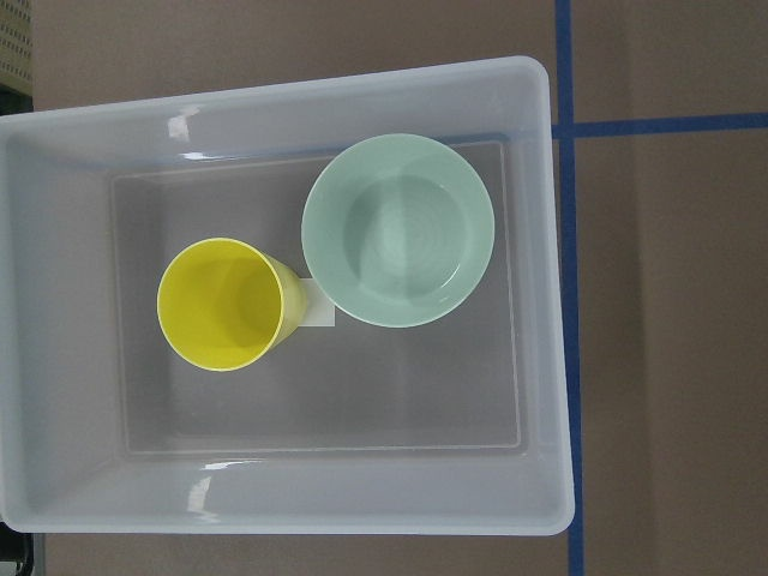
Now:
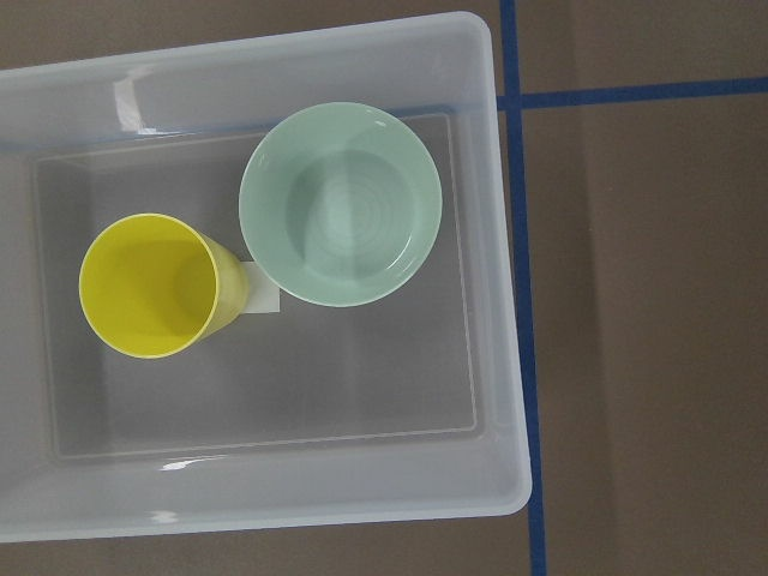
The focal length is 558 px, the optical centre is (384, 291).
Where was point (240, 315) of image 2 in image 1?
[298, 328]
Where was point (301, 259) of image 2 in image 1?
[357, 278]
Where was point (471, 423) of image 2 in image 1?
[514, 440]
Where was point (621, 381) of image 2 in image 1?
[665, 406]
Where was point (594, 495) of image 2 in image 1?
[634, 515]
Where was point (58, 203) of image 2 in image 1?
[133, 218]
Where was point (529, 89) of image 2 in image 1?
[583, 118]
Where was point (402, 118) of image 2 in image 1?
[457, 146]
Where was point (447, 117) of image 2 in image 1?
[501, 144]
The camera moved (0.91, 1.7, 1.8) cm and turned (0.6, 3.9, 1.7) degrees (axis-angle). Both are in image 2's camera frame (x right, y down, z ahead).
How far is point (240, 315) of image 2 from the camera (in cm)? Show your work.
Same point in image 1: (298, 328)
Lens distortion: small
Without the rotation = (298, 328) rotated by (-0.6, -3.9, -1.7) degrees = (260, 338)
Disparity in y = 338 - 315 = 23 px
Pixels from centre = 338 - 291 = 47 px
Depth = (focal length * move down - pixels from centre * move ahead) / disparity = (558 * 1.7 - 47 * 1.8) / 23 = (948.6 - 84.6) / 23 = 864 / 23 = 37.6 cm
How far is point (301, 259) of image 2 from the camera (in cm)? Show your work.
Same point in image 1: (357, 278)
Lens distortion: small
Without the rotation = (357, 278) rotated by (-0.6, -3.9, -1.7) degrees = (318, 285)
Disparity in y = 285 - 259 = 26 px
Pixels from centre = 285 - 291 = -6 px
Depth = (focal length * move down - pixels from centre * move ahead) / disparity = (558 * 1.7 - (-6) * 1.8) / 26 = (948.6 - (-10.8)) / 26 = 959.4 / 26 = 36.9 cm
